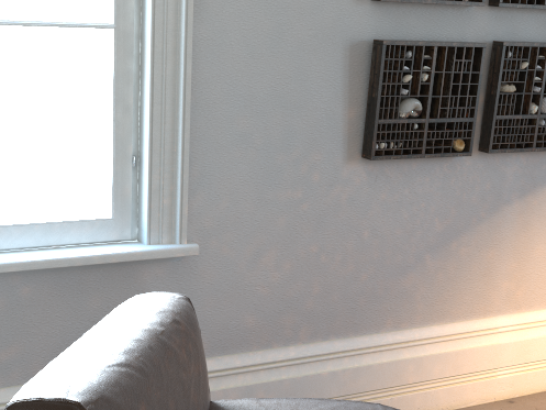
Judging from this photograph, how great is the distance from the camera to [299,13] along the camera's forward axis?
327 cm

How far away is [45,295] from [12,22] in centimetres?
82

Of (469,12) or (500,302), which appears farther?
(500,302)

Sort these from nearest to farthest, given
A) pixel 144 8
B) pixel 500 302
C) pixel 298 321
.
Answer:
pixel 144 8 < pixel 298 321 < pixel 500 302

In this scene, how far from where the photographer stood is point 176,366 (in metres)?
2.22

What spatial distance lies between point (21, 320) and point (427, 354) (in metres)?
1.64

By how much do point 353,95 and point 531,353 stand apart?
144 cm

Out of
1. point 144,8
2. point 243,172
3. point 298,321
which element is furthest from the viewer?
point 298,321

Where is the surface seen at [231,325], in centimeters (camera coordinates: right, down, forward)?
(-14, 42, 335)

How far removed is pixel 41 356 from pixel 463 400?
1797 mm

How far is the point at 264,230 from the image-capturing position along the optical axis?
11.0 ft

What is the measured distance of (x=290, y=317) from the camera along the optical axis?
348 centimetres

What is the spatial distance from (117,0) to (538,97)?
1.73 metres

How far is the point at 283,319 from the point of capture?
3466 millimetres

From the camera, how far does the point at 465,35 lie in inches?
144

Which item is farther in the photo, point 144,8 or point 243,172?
point 243,172

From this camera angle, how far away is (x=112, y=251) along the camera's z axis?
3.01m

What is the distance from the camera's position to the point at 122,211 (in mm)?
3104

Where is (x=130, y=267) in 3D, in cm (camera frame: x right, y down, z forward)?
(-46, 20, 311)

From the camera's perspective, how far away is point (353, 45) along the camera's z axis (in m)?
3.41

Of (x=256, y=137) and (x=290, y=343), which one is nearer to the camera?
(x=256, y=137)

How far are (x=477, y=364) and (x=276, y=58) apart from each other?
1.55 m

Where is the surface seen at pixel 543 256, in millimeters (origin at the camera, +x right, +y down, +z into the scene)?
(1114, 216, 4096)
